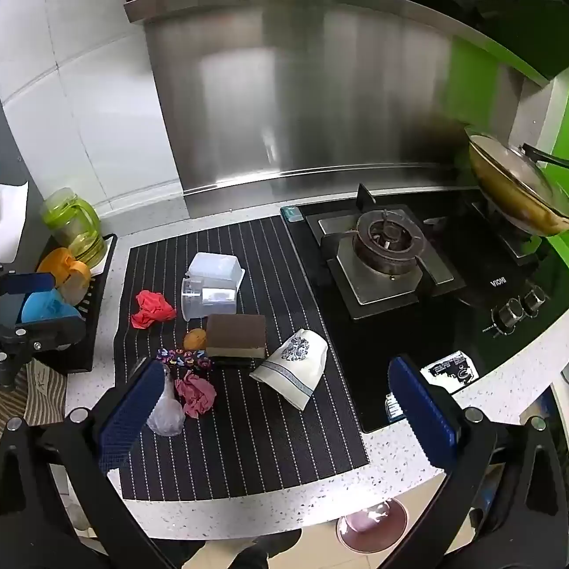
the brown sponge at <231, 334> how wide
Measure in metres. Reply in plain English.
The brown sponge at <231, 334> measures 0.068 metres across.
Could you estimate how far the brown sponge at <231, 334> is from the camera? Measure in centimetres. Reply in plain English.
Looking through the camera, the brown sponge at <231, 334> is about 30.9 centimetres away.
